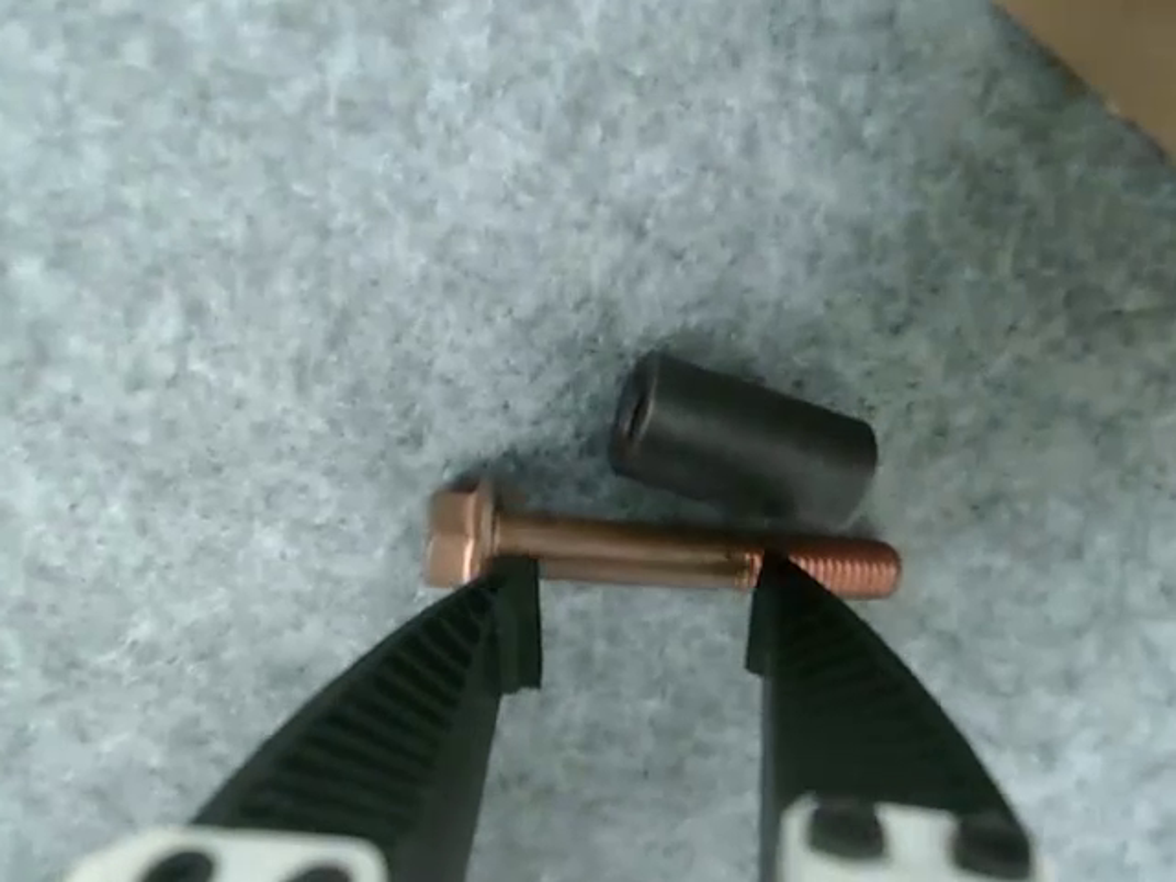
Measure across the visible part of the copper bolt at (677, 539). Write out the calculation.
Actual span ≈ 7.4 cm
Edge pixels: (431, 533), (890, 546)
Span in pixels = √((890 - 431)² + (546 - 533)²) = 459 px
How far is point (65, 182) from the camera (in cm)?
11.0
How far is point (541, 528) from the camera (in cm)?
12.6
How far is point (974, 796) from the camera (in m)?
0.079
